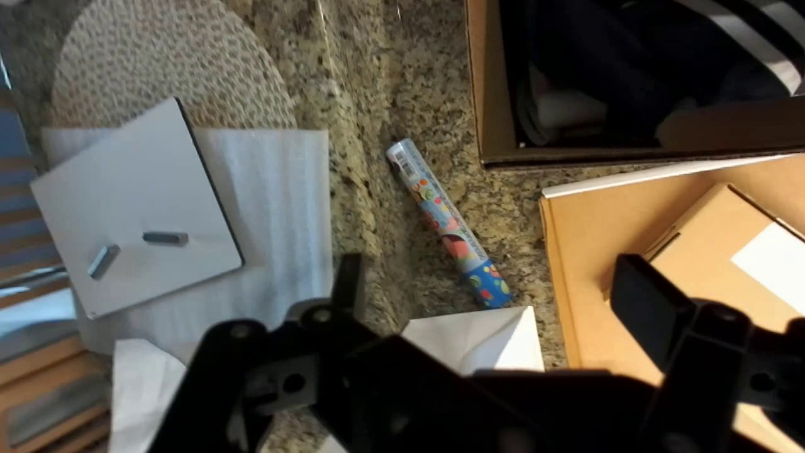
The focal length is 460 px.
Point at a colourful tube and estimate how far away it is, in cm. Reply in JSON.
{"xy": [449, 223], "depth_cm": 54.0}
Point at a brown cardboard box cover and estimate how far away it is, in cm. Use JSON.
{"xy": [569, 264], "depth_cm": 52.5}
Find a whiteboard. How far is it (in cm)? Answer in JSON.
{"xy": [139, 207], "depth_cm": 57.3}
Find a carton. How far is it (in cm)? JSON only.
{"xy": [717, 251], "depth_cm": 44.9}
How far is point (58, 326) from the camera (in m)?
0.85
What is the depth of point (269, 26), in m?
0.47
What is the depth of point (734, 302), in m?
0.45
